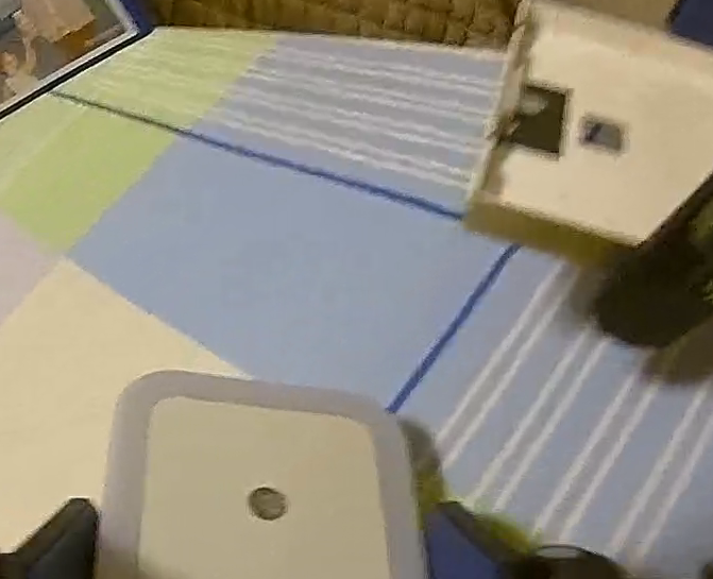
Prompt: I want to know how far the surface at (x=640, y=388) is from the camera.
Response: Roughly 179 millimetres.

Prompt: Report the depth value at the surface at (x=133, y=176).
Response: Roughly 332 millimetres.

Prompt: Is distance camera to the surface at (x=645, y=471) smaller than 370 millimetres? Return a boolean.
Response: True

Prompt: Seen from the camera, which is farther off, the surface at (x=70, y=515) or the surface at (x=434, y=372)?
Response: The surface at (x=434, y=372).

Prompt: depth from camera for the surface at (x=159, y=507)
Response: Roughly 138 millimetres.

Prompt: The surface at (x=556, y=372) is how far from the camera?
Response: Roughly 191 millimetres.

